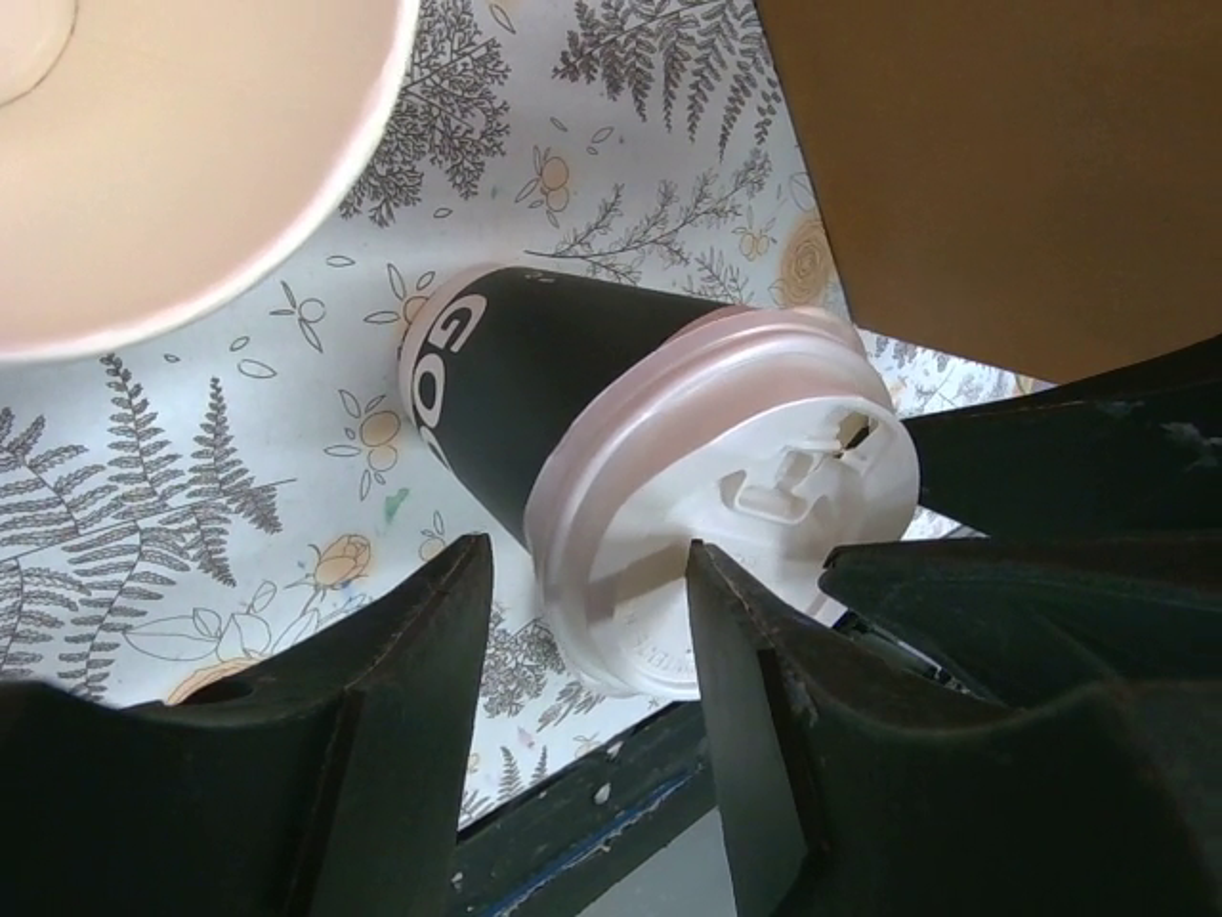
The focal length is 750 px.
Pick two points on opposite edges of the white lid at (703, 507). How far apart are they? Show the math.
True span ≈ 7.7 cm
Edges: (542, 595), (890, 405)
Apparent span = √((890 - 542)² + (595 - 405)²) = 396 px
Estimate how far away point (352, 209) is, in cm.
19.3
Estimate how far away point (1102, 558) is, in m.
0.129
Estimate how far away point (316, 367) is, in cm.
20.3
